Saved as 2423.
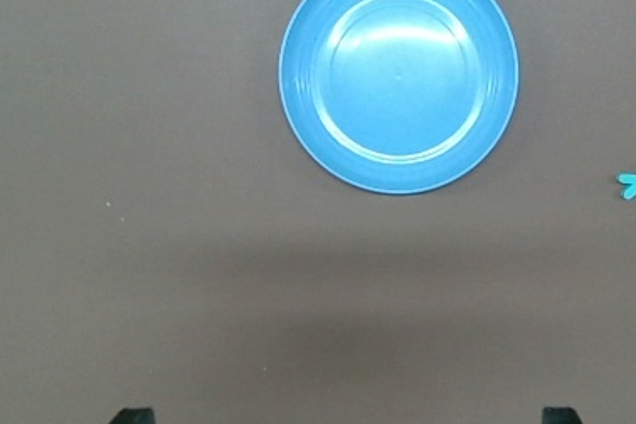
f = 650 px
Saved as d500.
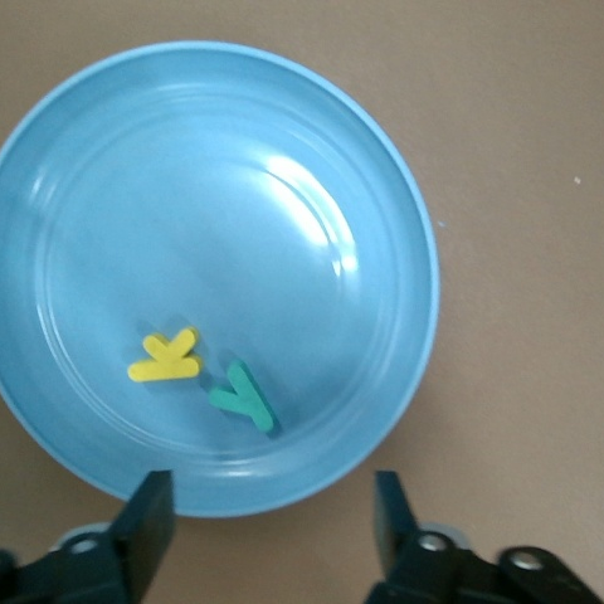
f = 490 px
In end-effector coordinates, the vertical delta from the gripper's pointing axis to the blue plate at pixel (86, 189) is 0.11 m up.
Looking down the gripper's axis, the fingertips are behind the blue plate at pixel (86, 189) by 0.06 m.
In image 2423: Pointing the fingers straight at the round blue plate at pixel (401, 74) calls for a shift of 0.02 m right and 0.11 m up.
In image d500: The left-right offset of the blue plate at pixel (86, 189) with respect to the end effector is 0.08 m left.
